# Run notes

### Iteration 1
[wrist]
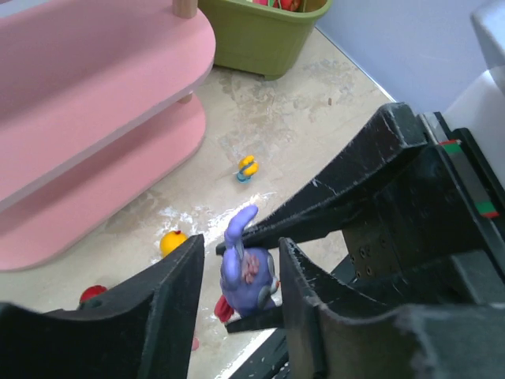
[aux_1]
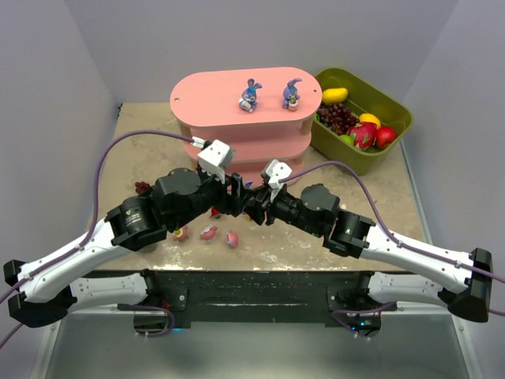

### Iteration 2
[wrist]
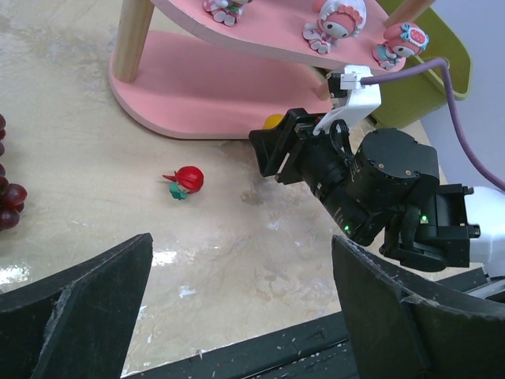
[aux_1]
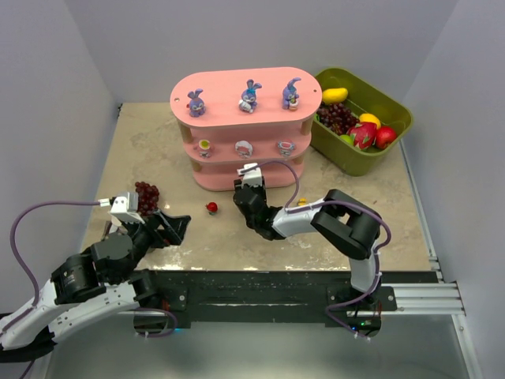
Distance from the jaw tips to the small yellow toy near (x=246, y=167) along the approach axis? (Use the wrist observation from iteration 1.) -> Close to 27.0 cm.
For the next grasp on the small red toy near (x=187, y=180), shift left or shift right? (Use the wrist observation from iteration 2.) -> That's left.
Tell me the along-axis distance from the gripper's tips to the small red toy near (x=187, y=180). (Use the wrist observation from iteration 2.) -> Around 17.4 cm to go.
